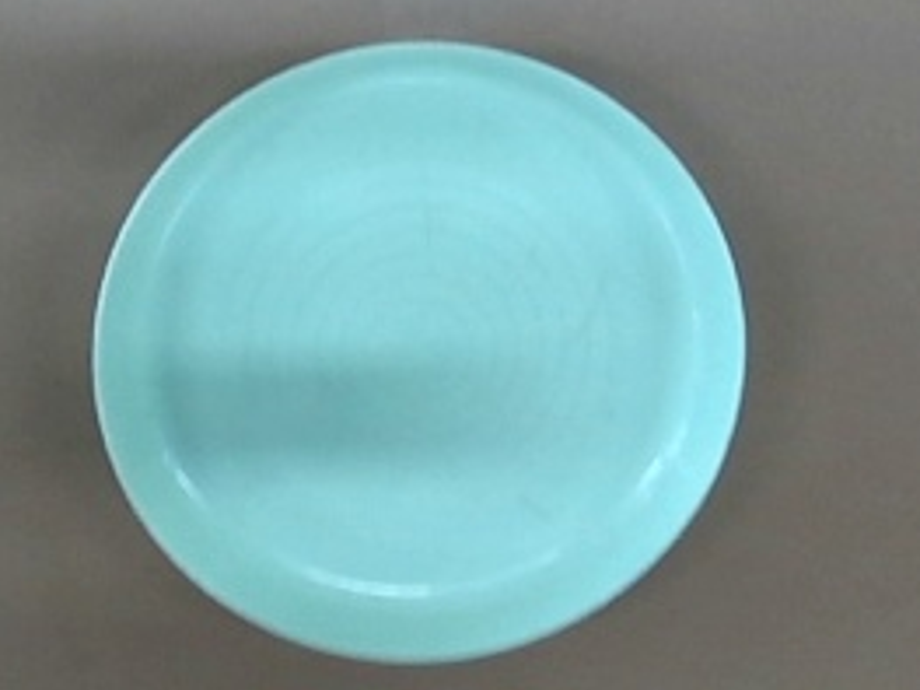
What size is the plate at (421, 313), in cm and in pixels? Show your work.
Real size ≈ 18.6 cm
Edges: (96, 352), (743, 352)
Size in pixels = 743 − 96 = 647 px
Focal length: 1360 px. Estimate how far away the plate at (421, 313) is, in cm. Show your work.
Depth = focal length × real size ÷ size in pixels = 1360 × 18.6 ÷ 647 = 39.1 cm
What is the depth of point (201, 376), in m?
0.399
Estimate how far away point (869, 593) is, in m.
0.428
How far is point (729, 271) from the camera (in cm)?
38.5
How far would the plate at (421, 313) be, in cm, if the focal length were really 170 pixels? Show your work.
Depth = focal length × real size ÷ size in pixels = 170 × 18.6 ÷ 647 = 4.9 cm
